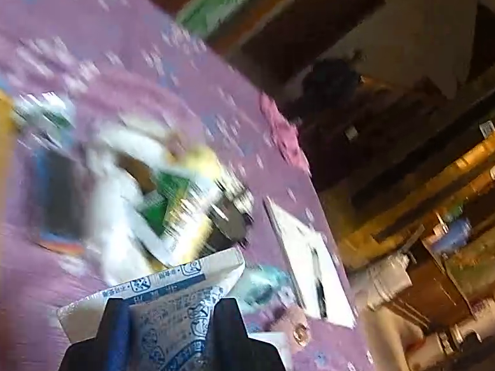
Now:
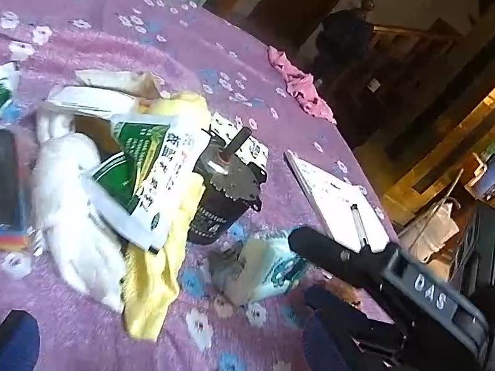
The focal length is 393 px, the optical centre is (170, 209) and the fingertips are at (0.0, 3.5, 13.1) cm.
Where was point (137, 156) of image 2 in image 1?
[170, 199]
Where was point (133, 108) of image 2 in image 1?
[164, 156]
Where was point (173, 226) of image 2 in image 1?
[186, 252]
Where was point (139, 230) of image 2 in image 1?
[166, 254]
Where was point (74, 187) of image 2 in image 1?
[120, 214]
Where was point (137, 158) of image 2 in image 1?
[170, 200]
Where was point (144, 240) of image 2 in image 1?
[167, 261]
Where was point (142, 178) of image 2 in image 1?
[169, 214]
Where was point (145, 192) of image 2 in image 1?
[171, 225]
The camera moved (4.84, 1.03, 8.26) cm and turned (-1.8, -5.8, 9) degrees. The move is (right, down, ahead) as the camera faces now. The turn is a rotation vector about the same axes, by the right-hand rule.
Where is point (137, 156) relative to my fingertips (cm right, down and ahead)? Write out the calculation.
In image 1: (170, 199)
Lens distortion: small
With the camera's turn undone = (170, 199) rotated by (1.8, 5.8, -9) degrees = (207, 184)
Disparity in x = 207 - 137 = 70 px
Pixels from centre = 207 - 170 = 37 px
Depth = (focal length × move right - pixels from centre × move ahead) / disparity = (393 × 4.84 - 37 × 8.26) / 70 = (1902.12 - 305.62) / 70 = 1596.5 / 70 = 22.8 cm
Right of the camera = (x - centre x) × depth / focal length = (137 - 170) × 22.8 / 393 = -1.9 cm
Down from the camera = (y - centre y) × depth / focal length = (156 - 209) × 22.8 / 393 = -3.1 cm
From the fingertips = (right, down, depth) - fingertips = (-1.9, -3.1, 22.8) - (0.0, 3.5, 13.1) = (-1.9, -6.6, 9.7) cm
Would the fingertips close on that exact spot? no
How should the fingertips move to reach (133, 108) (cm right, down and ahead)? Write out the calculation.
In image 1: (164, 156)
Lens distortion: small
With the camera's turn undone = (164, 156) rotated by (1.8, 5.8, -9) degrees = (194, 142)
Disparity in x = 194 - 133 = 61 px
Pixels from centre = 194 - 170 = 24 px
Depth = (focal length × move right - pixels from centre × move ahead) / disparity = (393 × 4.84 - 24 × 8.26) / 61 = (1902.12 - 198.24) / 61 = 1703.88 / 61 = 27.9 cm
Right of the camera = (x - centre x) × depth / focal length = (133 - 170) × 27.9 / 393 = -2.6 cm
Down from the camera = (y - centre y) × depth / focal length = (108 - 209) × 27.9 / 393 = -7.2 cm
From the fingertips = (right, down, depth) - fingertips = (-2.6, -7.2, 27.9) - (0.0, 3.5, 13.1) = (-2.6, -10.7, 14.8) cm
Would the fingertips close on that exact spot? no
